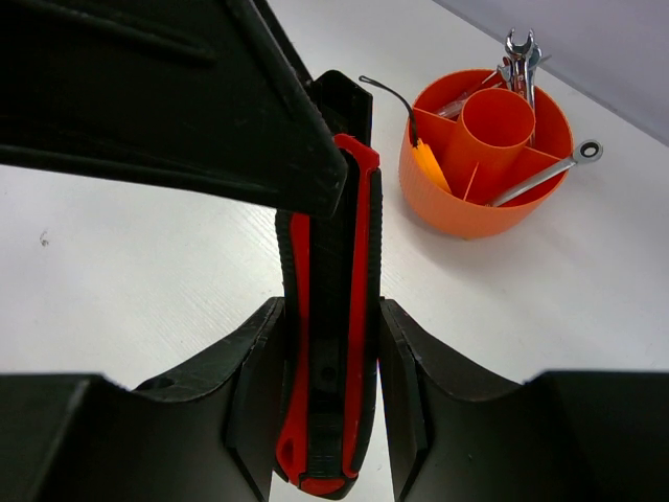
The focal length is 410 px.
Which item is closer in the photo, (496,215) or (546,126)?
(496,215)

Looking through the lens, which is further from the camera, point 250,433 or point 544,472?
point 250,433

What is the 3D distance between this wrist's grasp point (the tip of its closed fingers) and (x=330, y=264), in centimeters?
2.5

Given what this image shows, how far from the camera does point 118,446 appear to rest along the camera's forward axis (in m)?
0.040

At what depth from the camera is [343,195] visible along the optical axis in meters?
0.123

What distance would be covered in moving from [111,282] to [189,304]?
0.089 m

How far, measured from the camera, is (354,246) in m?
0.128

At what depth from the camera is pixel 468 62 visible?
51.4 centimetres

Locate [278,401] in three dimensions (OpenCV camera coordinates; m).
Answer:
(-0.015, 0.043, 0.117)

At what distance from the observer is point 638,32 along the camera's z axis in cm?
43.0

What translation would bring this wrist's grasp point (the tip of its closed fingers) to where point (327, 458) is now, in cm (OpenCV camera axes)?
(-0.1, 5.8, 0.4)

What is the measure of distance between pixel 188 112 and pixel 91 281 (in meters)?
0.422

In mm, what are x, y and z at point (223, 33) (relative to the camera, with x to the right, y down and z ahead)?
(-19, -38, 71)

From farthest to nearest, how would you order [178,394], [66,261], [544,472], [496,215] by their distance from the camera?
1. [66,261]
2. [496,215]
3. [178,394]
4. [544,472]

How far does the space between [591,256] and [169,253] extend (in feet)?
1.447

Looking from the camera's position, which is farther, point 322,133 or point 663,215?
point 663,215

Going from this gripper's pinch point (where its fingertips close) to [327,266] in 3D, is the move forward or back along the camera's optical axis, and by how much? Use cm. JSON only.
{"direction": "back", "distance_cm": 1.9}

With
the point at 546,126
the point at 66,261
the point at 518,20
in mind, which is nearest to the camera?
the point at 546,126

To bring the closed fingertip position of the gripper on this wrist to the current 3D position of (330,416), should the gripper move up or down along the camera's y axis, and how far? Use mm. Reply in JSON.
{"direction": "down", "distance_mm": 39}

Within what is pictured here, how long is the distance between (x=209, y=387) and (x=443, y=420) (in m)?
0.038

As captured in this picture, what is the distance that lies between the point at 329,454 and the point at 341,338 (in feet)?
0.162

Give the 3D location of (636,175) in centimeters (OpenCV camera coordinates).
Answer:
(34.0, -8.3, 45.4)

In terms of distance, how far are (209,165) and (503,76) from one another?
37.4cm

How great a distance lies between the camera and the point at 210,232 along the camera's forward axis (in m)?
0.443

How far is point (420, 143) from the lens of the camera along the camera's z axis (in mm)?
377

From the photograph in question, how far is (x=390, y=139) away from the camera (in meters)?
0.477

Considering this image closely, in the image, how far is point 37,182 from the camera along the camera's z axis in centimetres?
47.0
